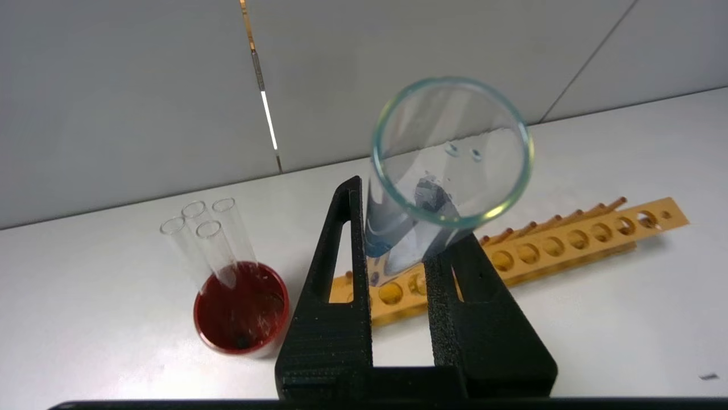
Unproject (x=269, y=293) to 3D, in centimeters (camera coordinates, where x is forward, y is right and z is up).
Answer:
(36.7, -9.1, -9.1)

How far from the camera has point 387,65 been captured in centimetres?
36.8

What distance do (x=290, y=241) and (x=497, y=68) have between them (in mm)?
316

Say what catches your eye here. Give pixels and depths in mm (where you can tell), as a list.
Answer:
- blue tube (431, 187)
- rack (568, 244): 380 mm

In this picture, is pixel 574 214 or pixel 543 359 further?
pixel 574 214

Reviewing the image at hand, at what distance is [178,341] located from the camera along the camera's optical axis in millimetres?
397

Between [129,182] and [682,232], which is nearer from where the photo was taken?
[129,182]

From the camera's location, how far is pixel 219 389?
377mm

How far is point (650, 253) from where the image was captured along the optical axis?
47.9 cm

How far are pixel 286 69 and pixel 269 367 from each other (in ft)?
1.001

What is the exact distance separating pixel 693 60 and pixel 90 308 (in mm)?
843

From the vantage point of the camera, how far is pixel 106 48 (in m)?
0.278

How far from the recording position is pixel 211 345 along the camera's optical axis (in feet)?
1.023

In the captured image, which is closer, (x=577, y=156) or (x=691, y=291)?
(x=691, y=291)

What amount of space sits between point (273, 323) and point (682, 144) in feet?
2.160

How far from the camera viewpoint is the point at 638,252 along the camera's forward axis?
1.566 ft

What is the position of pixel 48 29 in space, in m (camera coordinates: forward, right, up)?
(0.256, -0.220, 0.121)

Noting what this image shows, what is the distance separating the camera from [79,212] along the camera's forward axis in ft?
1.507
